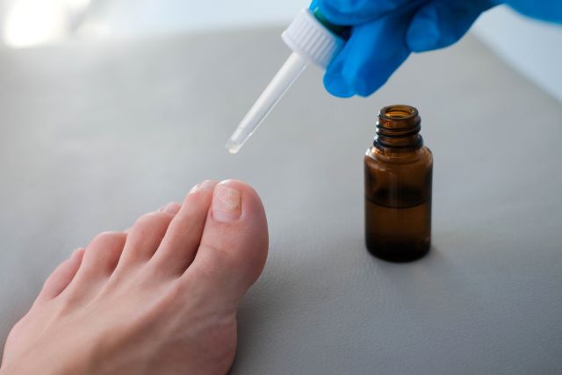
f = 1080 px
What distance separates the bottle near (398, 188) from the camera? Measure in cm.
40.4 cm
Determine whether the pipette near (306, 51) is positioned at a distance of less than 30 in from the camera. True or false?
true
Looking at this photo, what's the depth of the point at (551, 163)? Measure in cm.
47.2 cm
